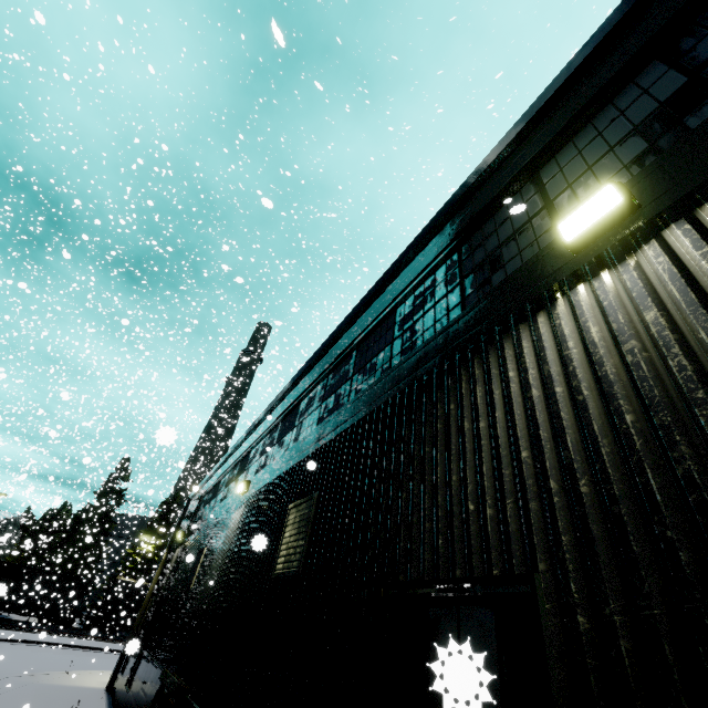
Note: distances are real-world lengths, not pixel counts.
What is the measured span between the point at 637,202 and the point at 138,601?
52.7 m

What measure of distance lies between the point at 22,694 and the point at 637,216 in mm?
20498

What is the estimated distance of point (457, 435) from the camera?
303 centimetres

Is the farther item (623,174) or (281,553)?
(281,553)

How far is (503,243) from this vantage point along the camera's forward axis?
3945 millimetres

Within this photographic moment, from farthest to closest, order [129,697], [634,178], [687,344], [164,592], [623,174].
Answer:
[164,592] → [129,697] → [623,174] → [634,178] → [687,344]

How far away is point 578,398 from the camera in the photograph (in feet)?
7.26

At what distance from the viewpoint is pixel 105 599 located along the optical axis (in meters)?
37.4

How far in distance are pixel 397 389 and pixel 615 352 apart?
2.45 meters

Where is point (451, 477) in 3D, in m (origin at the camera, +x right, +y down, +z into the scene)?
(0.79, 1.00, 2.87)

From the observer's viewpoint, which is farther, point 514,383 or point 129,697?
point 129,697

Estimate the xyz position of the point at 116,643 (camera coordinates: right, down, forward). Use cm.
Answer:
(-2233, 2722, 3331)

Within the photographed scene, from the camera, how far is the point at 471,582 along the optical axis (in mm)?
2240

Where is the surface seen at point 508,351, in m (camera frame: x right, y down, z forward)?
(1.28, -0.02, 2.93)

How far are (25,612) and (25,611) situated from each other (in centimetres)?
54

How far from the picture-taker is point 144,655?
11.4m

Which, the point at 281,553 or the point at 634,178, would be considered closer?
the point at 634,178

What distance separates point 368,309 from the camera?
6.66 meters

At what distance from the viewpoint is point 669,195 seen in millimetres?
2270

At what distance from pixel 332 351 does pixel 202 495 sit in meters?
12.8

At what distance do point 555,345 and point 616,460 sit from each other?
91cm

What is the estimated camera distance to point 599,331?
229cm

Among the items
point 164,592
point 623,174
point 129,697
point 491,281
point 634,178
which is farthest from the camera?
point 164,592
